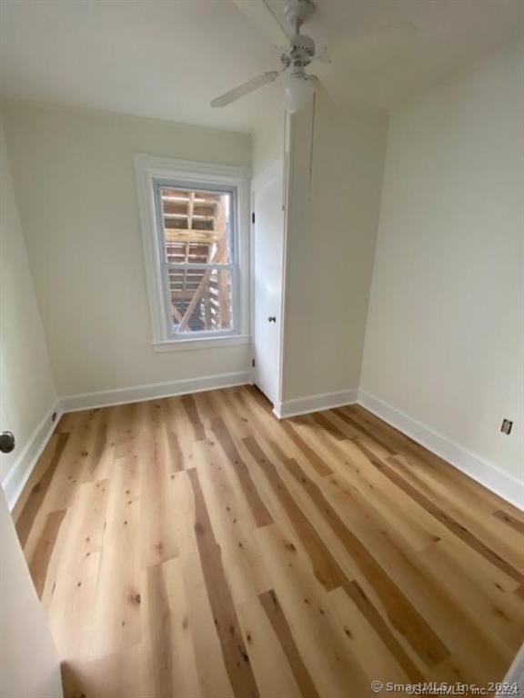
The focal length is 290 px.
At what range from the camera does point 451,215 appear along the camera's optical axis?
1.95 meters

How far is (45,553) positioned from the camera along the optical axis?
4.67ft

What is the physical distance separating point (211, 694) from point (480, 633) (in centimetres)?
105

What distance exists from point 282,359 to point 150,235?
1635mm

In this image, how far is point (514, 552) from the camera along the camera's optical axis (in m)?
1.47

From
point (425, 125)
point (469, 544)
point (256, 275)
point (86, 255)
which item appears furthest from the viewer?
point (256, 275)

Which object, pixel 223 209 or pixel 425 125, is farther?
pixel 223 209

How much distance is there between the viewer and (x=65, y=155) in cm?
227

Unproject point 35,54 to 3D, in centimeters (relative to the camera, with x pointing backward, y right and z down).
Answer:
(-165, -128, -167)

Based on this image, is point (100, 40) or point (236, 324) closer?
point (100, 40)

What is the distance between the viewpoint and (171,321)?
2963mm

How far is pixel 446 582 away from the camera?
1.33m

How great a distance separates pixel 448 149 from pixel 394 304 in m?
1.10

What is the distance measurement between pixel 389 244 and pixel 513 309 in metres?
1.07

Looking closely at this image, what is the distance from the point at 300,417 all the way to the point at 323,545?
1.26 m

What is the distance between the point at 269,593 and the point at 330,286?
2.12m

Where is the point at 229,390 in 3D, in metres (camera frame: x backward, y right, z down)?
(-3.21, -0.36, 0.46)

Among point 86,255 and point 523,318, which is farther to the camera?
point 86,255

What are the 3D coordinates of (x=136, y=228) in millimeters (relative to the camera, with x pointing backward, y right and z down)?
(-2592, -1126, -1077)

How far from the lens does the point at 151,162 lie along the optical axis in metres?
2.49

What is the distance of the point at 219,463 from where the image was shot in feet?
6.81

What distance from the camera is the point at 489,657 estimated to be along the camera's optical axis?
107 cm

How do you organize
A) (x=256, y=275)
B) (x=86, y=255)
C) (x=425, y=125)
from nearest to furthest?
1. (x=425, y=125)
2. (x=86, y=255)
3. (x=256, y=275)
